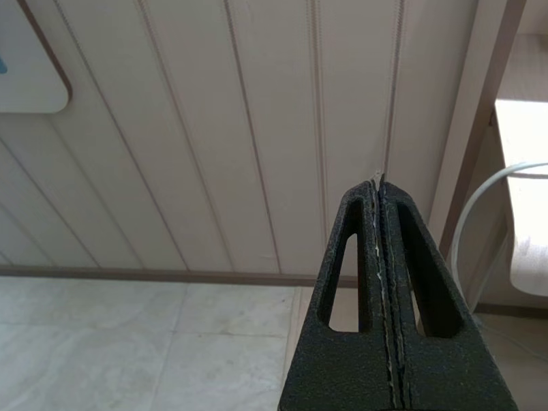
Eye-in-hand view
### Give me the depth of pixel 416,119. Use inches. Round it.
It's roughly 26 in from the lens.

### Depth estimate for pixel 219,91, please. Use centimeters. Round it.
68 cm.

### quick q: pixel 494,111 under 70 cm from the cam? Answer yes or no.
Yes.

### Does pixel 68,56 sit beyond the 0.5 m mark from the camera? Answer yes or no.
Yes.

